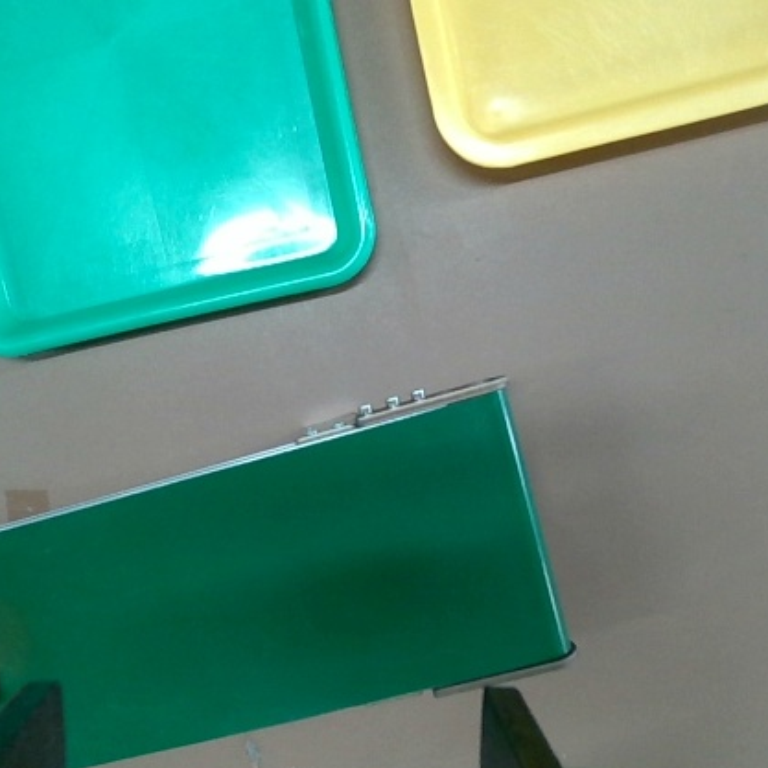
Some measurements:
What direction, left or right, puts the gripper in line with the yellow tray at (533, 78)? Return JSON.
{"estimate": "right"}
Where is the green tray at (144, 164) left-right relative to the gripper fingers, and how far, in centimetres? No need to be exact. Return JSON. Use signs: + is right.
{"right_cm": -10}
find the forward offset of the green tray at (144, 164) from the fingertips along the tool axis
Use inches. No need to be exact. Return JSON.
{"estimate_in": 11}
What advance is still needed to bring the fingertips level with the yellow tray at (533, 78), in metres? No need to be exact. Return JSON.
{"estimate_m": 0.27}
